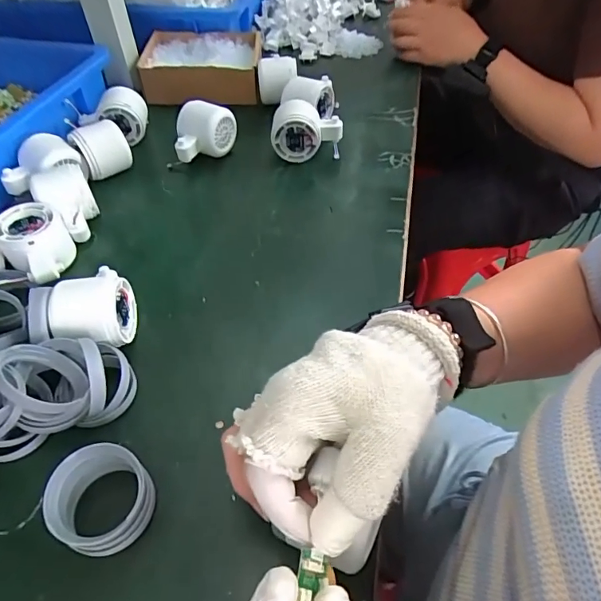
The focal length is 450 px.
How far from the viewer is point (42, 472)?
0.332 metres

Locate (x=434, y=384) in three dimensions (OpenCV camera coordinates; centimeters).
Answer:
(7.0, 4.4, 23.4)

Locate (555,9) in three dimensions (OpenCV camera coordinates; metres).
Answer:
(0.376, -0.429, 0.659)

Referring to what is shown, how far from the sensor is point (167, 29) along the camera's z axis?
0.717 meters

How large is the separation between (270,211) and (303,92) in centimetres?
18.5

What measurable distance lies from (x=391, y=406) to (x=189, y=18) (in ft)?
2.401

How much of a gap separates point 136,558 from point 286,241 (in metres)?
0.307

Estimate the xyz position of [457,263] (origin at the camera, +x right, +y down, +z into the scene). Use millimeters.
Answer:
(356, -84, 1017)

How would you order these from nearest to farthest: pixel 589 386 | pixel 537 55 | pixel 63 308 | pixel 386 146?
1. pixel 589 386
2. pixel 63 308
3. pixel 386 146
4. pixel 537 55

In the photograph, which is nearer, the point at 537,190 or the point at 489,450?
the point at 489,450

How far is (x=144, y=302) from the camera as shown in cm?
41.5

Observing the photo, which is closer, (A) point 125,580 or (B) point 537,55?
(A) point 125,580

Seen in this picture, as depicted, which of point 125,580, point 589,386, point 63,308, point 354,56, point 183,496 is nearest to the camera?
point 589,386

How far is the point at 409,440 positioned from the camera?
210 millimetres

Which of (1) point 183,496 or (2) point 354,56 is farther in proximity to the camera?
(2) point 354,56

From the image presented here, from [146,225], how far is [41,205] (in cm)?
10.7

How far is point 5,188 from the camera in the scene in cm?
49.4

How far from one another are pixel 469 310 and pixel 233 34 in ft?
2.136

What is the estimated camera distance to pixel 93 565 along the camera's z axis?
0.277 metres

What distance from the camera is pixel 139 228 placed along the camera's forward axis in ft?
1.670

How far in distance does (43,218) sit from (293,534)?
38.5cm

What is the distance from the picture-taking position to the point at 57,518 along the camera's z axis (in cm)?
27.5

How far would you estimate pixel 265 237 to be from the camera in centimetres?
46.9
